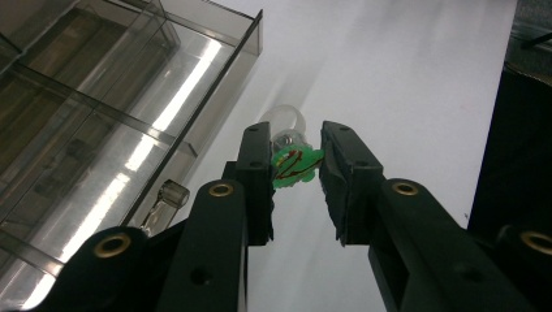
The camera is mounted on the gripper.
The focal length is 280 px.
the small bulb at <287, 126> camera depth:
101 millimeters.
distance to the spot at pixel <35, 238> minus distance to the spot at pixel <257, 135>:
65 millimeters.
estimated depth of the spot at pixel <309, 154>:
89 millimeters.
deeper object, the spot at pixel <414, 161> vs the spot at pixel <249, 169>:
The spot at pixel <414, 161>.
